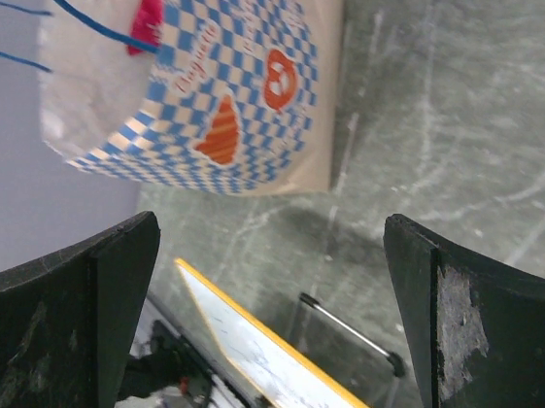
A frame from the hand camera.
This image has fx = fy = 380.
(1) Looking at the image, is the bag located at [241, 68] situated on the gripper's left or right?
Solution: left
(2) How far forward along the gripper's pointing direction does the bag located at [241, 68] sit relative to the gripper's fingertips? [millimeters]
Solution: 155
